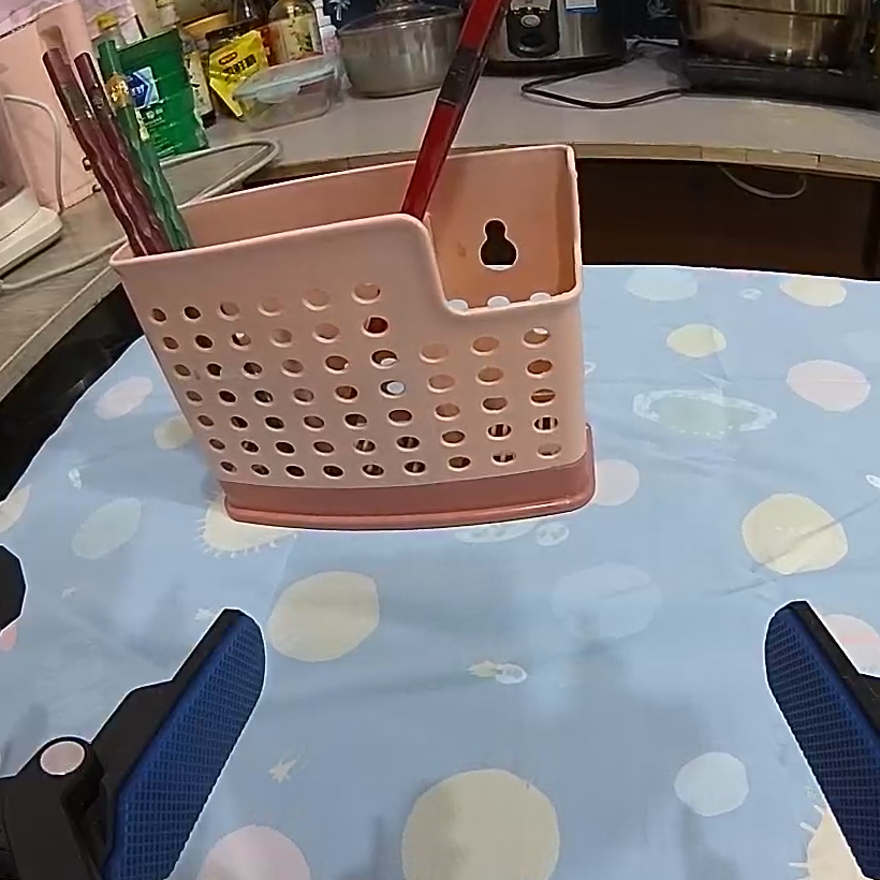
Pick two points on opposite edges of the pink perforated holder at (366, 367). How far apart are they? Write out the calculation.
Real size ≈ 15.9 cm
Opposite edges: (338, 172), (386, 527)
Size in pixels = √((386 − 338)² + (527 − 172)²) = 358 px
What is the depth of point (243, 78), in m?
0.884
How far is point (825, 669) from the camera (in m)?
0.088
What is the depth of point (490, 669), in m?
0.238
